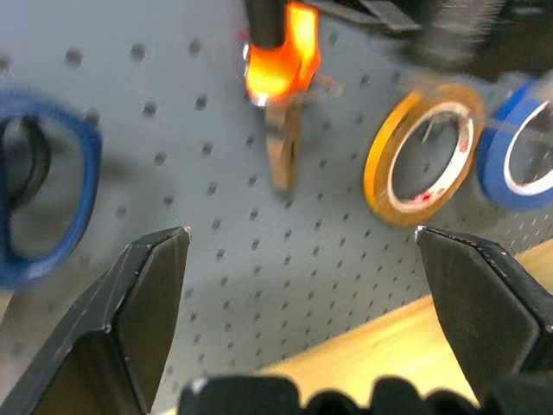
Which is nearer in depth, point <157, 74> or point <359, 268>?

point <157, 74>

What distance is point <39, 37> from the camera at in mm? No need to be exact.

128

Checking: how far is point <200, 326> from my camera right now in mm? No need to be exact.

251

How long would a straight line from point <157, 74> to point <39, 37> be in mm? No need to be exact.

44

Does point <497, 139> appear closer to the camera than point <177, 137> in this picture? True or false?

false

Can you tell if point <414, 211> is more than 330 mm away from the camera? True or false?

false

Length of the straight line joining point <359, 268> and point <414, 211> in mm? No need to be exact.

66

